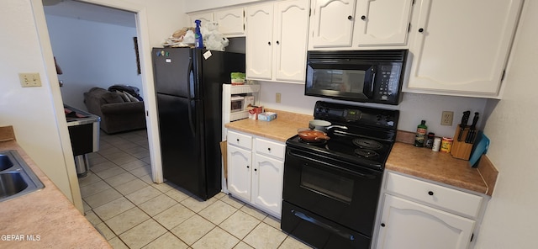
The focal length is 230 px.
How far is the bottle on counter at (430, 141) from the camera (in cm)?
173.2
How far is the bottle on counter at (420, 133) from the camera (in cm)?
175.1
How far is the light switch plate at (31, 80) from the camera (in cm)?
169.4
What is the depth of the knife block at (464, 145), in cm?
154.1
